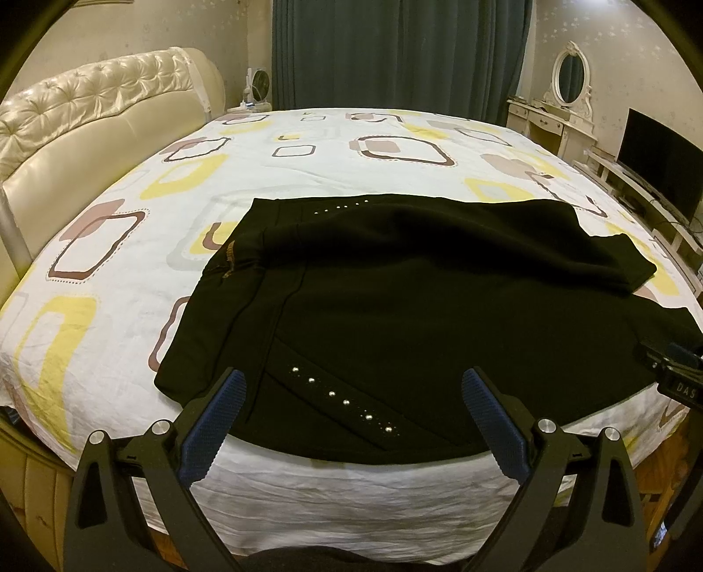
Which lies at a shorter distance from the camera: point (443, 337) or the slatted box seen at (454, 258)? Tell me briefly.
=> I don't see a slatted box.
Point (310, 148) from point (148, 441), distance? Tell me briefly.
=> The real-world distance between point (310, 148) and point (148, 441) is approximately 71.5 cm.
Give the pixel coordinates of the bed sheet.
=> (131, 264)
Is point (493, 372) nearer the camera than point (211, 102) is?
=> yes
